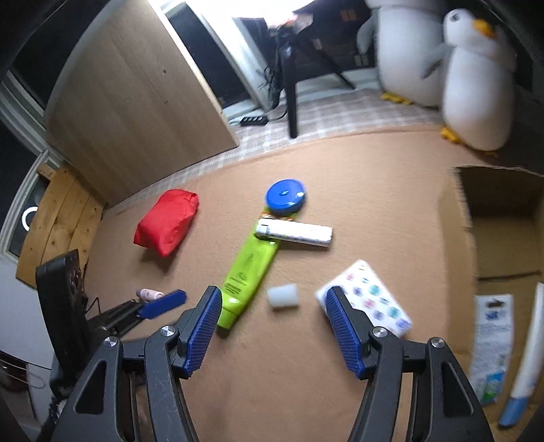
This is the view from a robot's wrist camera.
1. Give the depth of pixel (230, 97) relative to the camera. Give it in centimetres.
42.3 cm.
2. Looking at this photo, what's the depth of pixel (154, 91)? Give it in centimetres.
27.8 cm.
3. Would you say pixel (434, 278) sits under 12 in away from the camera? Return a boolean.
True
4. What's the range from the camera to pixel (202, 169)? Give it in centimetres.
39.6 cm.
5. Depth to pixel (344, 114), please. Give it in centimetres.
30.5 cm.
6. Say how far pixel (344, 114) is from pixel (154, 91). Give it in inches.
14.0 in.
